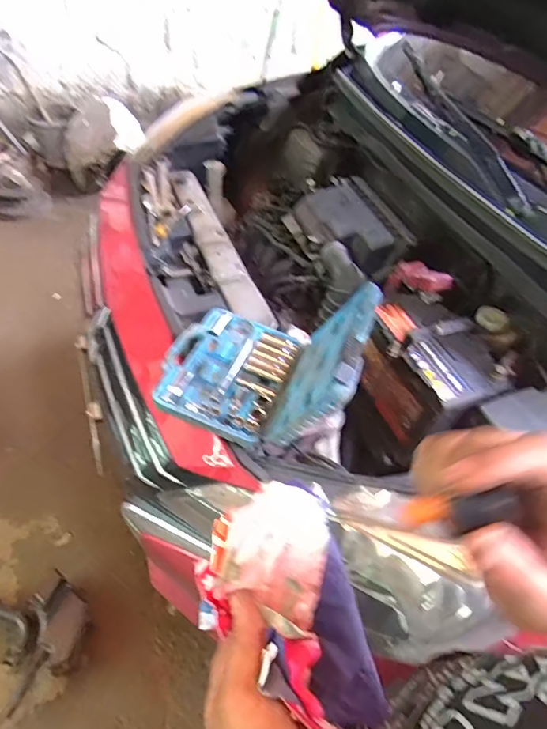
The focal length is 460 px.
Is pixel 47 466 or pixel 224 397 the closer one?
pixel 224 397

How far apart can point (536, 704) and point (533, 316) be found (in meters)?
0.754

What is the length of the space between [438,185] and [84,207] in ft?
6.575

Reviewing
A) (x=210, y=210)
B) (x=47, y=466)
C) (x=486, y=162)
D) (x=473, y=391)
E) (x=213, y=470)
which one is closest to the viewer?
(x=213, y=470)

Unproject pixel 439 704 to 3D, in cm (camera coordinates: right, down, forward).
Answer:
(11.2, 22.9, 30.8)

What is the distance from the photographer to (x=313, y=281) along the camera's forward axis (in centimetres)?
104.9

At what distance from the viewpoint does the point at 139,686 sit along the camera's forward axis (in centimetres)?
110.8

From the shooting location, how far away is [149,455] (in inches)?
29.92

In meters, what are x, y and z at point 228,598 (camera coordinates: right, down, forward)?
(-0.030, 0.152, 0.297)

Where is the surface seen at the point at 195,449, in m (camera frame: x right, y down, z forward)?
(-0.120, 0.131, 0.704)

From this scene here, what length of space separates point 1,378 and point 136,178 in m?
0.972

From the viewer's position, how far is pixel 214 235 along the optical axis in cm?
103.2

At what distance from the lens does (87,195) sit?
240.6cm

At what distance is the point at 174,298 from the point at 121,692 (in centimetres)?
94.6

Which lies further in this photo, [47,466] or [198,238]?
[47,466]

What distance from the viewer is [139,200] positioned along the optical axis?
41.95 inches

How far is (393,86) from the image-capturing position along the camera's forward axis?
3.960ft

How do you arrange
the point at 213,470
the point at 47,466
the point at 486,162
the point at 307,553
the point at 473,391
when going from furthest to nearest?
the point at 47,466 > the point at 486,162 > the point at 473,391 > the point at 213,470 > the point at 307,553

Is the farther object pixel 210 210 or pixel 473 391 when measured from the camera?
pixel 210 210

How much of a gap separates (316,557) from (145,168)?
43.68 inches

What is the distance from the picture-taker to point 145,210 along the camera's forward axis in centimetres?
107.4

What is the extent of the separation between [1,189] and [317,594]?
255.9 cm

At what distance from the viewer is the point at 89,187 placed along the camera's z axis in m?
2.440
